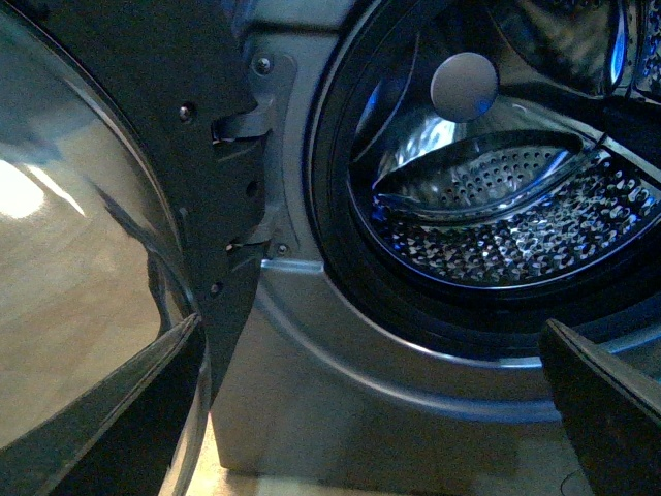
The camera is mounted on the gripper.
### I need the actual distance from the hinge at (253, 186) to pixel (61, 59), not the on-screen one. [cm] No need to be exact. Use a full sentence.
The real-world distance between the hinge at (253, 186) and pixel (61, 59) is approximately 15 cm.

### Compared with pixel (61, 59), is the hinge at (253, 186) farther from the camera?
Yep.

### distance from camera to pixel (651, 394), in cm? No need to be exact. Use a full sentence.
Measured from the camera, pixel (651, 394) is 7 cm away.

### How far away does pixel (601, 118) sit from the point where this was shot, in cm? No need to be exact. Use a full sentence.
The estimated depth of pixel (601, 118) from the camera is 69 cm.

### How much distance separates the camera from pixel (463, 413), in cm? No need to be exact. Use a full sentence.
Measured from the camera, pixel (463, 413) is 44 cm away.

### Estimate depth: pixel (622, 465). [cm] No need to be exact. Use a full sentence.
The camera is separated from pixel (622, 465) by 7 cm.

